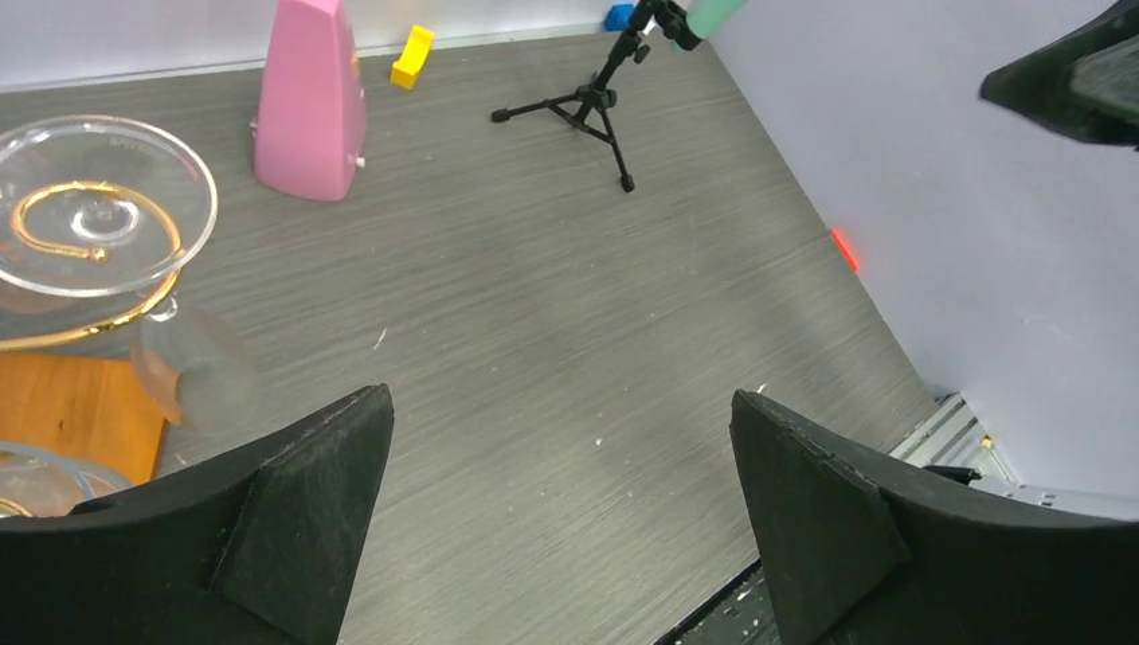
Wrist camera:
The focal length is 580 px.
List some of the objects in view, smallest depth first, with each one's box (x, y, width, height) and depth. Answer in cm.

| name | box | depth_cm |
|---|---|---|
| wine glass | [0, 116, 255, 315] | 19.4 |
| pink metronome | [253, 0, 114, 202] | 50.5 |
| black mini tripod | [492, 0, 210, 192] | 63.7 |
| yellow plastic block | [391, 26, 43, 64] | 66.0 |

